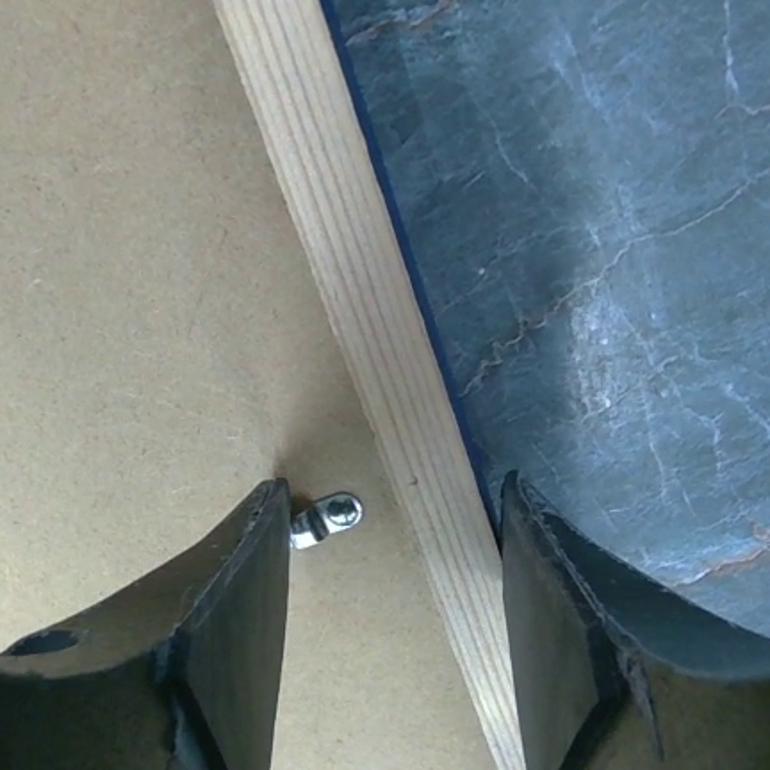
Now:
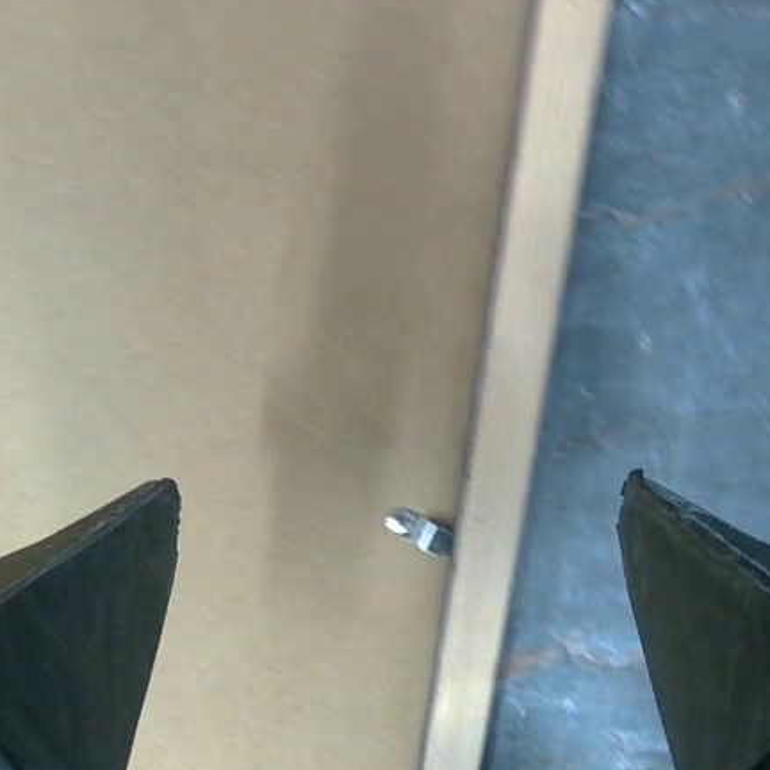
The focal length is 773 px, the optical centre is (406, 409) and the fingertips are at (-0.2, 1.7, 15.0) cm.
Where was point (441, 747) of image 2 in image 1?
[500, 744]
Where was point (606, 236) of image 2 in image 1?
[403, 53]
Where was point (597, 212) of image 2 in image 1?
[373, 28]
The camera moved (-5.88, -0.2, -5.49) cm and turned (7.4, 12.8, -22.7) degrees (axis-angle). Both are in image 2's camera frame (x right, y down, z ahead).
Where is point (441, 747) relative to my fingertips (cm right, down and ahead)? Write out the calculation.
In image 1: (500, 744)
Lens distortion: small
Corrected for the turn = (500, 744) rotated by (-7.4, -12.8, 22.7) degrees = (162, 852)
Disparity in x = 162 - 441 = -279 px
Pixels from centre = 162 - 406 = -244 px
Depth = (focal length * move right - pixels from centre * move ahead) / disparity = (773 * (-5.88) - (-244) * (-5.49)) / (-279) = (-4545.24 - 1339.56) / (-279) = -5884.8 / (-279) = 21.1 cm
Right of the camera = (x - centre x) * depth / focal length = (441 - 406) * 21.1 / 773 = 1.0 cm
Down from the camera = (y - centre y) * depth / focal length = (747 - 409) * 21.1 / 773 = 9.2 cm
From the fingertips = (right, down, depth) - fingertips = (1.0, 9.2, 21.1) - (-0.2, 1.7, 15.0) = (1.2, 7.5, 6.1) cm
Between the fingers? no
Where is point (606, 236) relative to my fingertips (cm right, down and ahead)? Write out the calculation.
In image 1: (403, 53)
Lens distortion: small
Corrected for the turn = (403, 53) rotated by (-7.4, -12.8, 22.7) degrees = (351, 156)
Disparity in x = 351 - 606 = -255 px
Pixels from centre = 351 - 406 = -55 px
Depth = (focal length * move right - pixels from centre * move ahead) / disparity = (773 * (-5.88) - (-55) * (-5.49)) / (-255) = (-4545.24 - 301.95) / (-255) = -4847.19 / (-255) = 19.0 cm
Right of the camera = (x - centre x) * depth / focal length = (606 - 406) * 19.0 / 773 = 4.9 cm
Down from the camera = (y - centre y) * depth / focal length = (236 - 409) * 19.0 / 773 = -4.3 cm
From the fingertips = (right, down, depth) - fingertips = (4.9, -4.3, 19.0) - (-0.2, 1.7, 15.0) = (5.1, -6.0, 4.0) cm
Between the fingers? no
